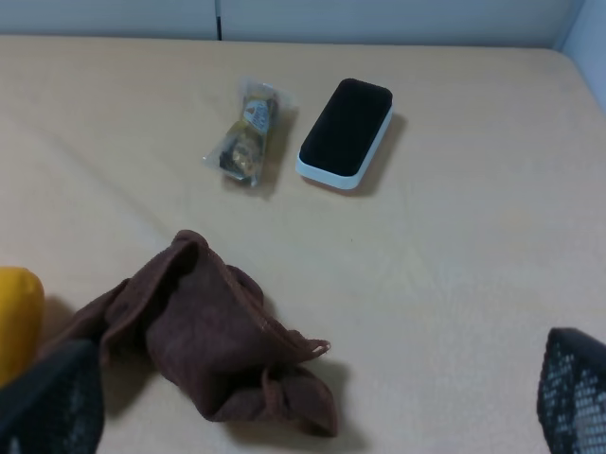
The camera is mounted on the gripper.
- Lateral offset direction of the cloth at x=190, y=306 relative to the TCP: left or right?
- left
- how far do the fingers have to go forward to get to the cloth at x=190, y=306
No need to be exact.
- ~22 cm
